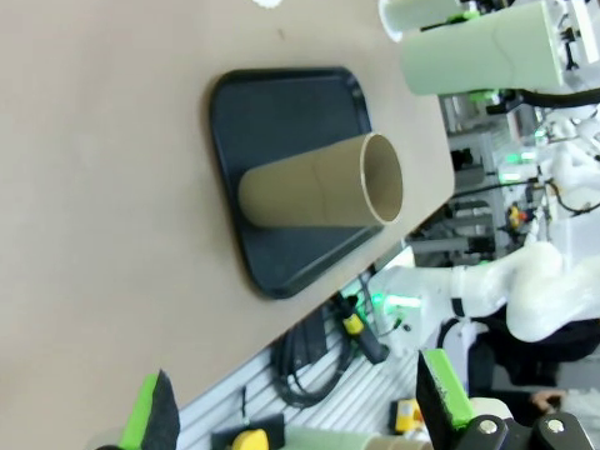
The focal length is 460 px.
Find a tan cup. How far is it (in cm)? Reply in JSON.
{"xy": [343, 184], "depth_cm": 38.6}
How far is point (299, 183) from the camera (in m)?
0.422
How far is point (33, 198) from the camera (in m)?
0.318
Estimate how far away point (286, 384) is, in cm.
71.9
